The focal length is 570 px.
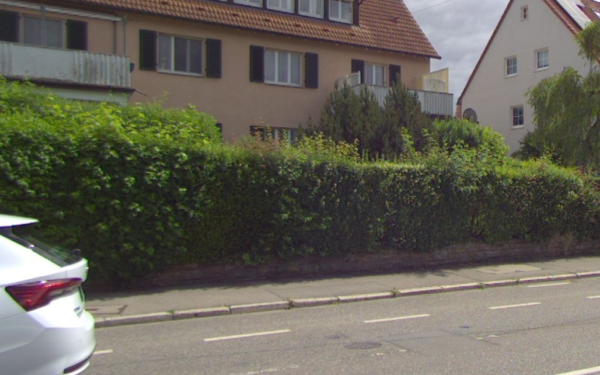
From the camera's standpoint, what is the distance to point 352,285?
9.69 metres

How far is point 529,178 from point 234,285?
7309 mm

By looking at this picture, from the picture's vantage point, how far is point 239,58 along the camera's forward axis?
2163 cm

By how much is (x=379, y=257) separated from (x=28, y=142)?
6327 mm

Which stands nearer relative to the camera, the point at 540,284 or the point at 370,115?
the point at 540,284

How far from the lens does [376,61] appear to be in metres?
24.1

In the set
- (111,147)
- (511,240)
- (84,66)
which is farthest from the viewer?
(84,66)

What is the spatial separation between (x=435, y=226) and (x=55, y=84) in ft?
37.0

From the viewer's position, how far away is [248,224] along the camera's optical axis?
10461mm

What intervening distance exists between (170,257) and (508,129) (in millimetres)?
27174

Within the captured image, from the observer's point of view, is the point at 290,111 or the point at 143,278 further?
the point at 290,111

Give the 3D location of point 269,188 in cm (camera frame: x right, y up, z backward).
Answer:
(-51, -2, -1050)

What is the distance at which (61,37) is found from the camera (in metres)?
19.5

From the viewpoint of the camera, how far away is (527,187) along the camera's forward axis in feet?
42.4

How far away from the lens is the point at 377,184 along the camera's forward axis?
11275mm

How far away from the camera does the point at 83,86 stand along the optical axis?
17222 millimetres

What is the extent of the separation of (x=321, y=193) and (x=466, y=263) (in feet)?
12.0

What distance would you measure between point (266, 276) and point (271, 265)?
30cm

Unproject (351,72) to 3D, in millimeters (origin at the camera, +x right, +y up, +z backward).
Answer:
(1915, 4086, -21286)

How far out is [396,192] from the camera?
11.5 m

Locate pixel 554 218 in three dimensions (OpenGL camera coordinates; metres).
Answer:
(6.16, -0.72, -13.15)

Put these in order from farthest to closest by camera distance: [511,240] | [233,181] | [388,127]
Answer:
[388,127], [511,240], [233,181]
